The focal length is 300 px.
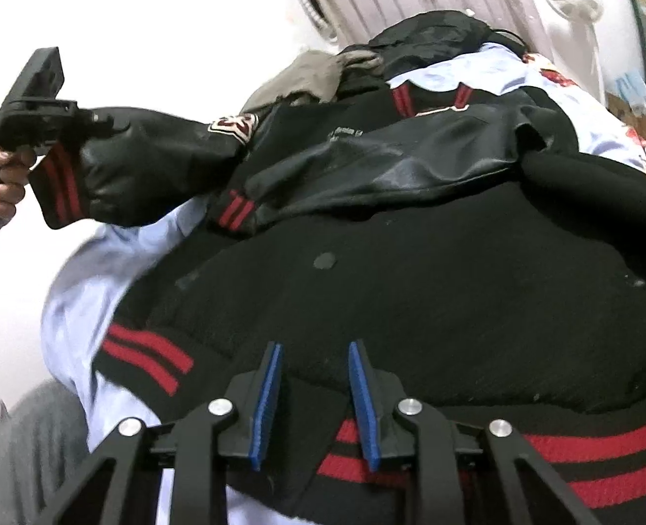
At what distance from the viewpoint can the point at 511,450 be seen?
0.057m

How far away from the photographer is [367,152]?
367 millimetres

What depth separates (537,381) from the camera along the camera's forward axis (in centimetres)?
9.7

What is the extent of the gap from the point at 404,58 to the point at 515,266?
38.66 inches

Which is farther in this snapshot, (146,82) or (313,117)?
(146,82)

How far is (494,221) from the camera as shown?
7.96 inches

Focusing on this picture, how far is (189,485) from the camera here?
0.157 feet

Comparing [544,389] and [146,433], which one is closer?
[146,433]

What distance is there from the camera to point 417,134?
35.2cm

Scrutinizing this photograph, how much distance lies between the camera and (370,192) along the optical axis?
0.305 m

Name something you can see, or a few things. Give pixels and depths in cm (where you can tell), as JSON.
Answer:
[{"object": "big black varsity jacket", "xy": [414, 302]}, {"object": "pale blue sheet", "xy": [84, 282], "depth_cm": 27.3}]

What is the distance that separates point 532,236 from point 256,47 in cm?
136.3

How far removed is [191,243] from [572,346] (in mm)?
404

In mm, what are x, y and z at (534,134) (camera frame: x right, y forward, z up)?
(222, 239, 136)

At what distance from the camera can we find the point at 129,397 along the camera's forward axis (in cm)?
18.3

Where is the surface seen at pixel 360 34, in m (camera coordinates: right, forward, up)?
(0.224, 1.375, 1.321)

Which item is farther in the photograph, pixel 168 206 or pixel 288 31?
pixel 288 31

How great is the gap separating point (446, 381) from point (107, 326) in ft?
0.972
